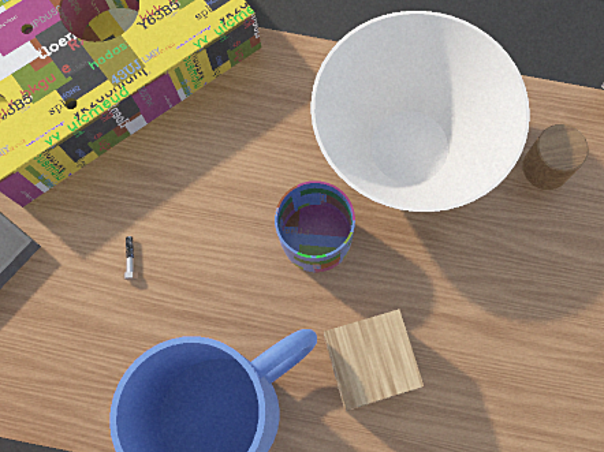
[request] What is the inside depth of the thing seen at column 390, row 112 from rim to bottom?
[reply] 6.1cm
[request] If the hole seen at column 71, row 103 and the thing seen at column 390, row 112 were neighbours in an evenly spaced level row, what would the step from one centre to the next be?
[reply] 21.1cm
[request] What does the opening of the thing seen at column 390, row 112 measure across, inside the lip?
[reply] 12.4cm
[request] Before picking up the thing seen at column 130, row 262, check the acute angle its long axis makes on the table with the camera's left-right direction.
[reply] 85°
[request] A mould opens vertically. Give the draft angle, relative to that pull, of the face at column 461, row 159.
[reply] 32°
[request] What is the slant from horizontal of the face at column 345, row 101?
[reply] 59°
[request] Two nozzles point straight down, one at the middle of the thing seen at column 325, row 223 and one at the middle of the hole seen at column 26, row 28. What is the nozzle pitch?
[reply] 22.0cm
